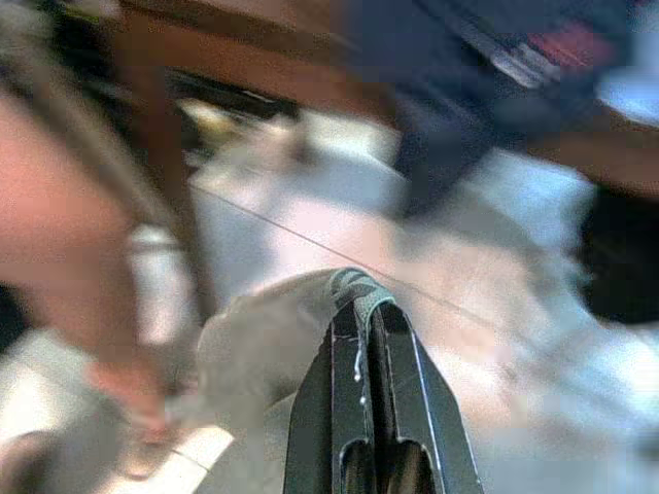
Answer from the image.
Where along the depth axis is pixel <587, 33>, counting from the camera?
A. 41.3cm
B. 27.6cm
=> B
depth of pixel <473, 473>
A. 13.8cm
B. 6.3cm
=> B
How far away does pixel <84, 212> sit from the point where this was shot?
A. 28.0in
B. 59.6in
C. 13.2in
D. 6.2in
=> C
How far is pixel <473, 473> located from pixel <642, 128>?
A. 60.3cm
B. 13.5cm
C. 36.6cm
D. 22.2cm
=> C
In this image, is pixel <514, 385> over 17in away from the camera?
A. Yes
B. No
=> A
